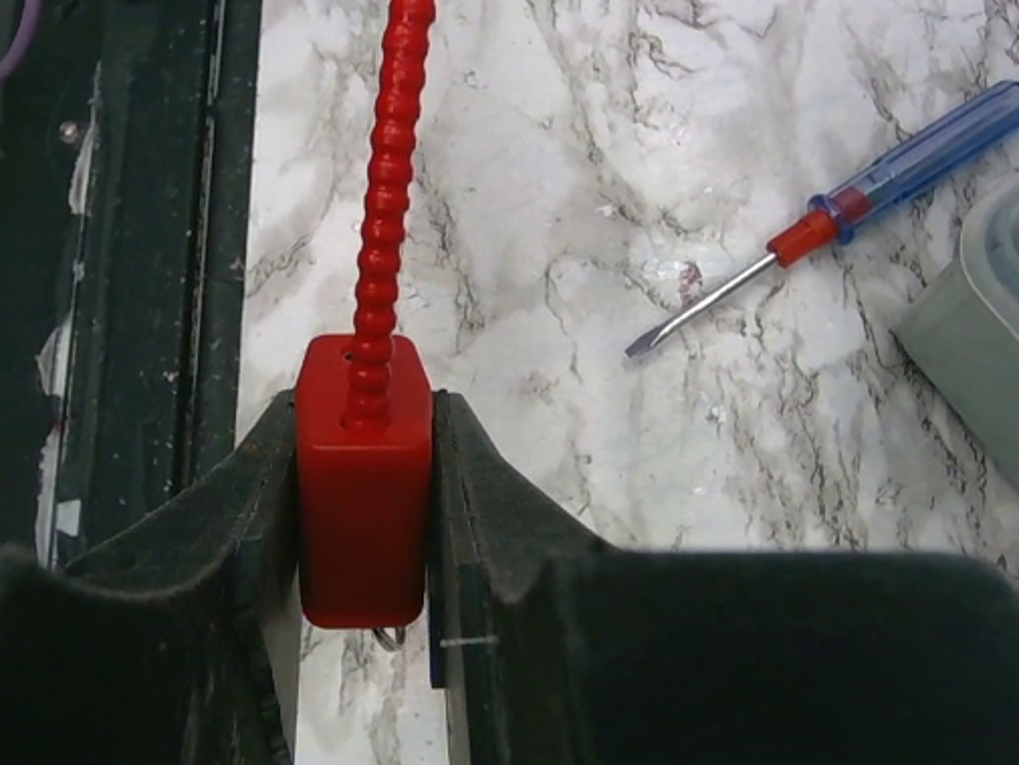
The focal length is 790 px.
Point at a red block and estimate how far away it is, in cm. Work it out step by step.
Location: (364, 479)
Edges: (299, 482), (428, 482)
Span in pixels = 428 - 299 = 129 px
Physical span ≈ 1.7 cm
Depth = focal length × physical span / span in pixels = 790 × 1.7 / 129 = 10.4 cm
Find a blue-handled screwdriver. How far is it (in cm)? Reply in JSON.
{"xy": [957, 140], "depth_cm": 31.6}
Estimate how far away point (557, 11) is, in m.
0.39
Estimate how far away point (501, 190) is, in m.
0.37
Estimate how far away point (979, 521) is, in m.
0.30
